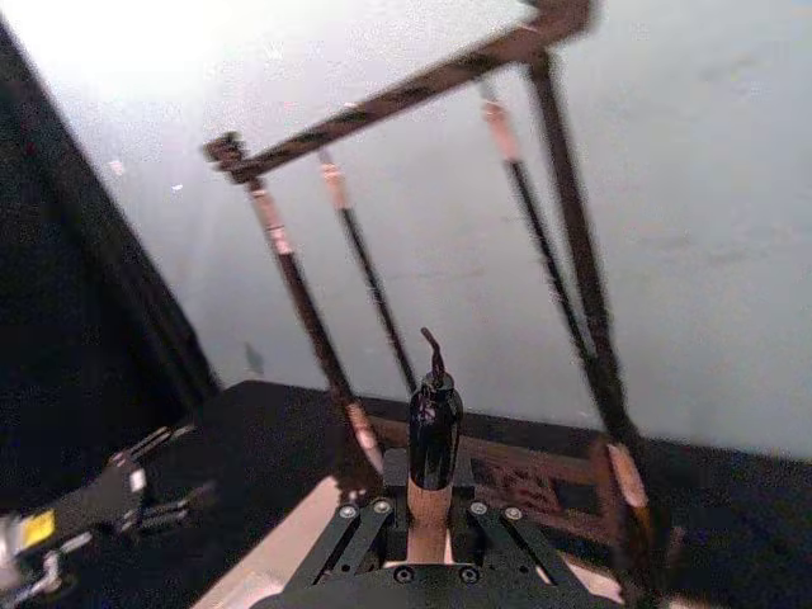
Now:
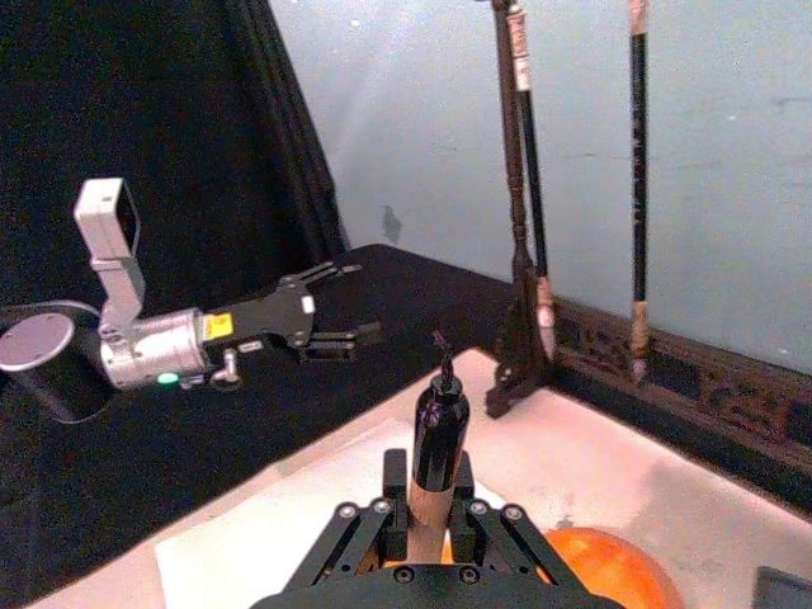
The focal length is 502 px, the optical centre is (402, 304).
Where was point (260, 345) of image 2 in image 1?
[88, 537]
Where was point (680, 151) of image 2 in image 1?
[455, 265]
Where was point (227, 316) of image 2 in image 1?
[49, 514]
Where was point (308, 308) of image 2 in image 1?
[138, 484]
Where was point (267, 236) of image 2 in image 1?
[129, 396]
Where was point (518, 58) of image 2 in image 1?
[275, 229]
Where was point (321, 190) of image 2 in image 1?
[182, 339]
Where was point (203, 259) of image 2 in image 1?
[57, 436]
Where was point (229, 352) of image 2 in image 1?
[49, 555]
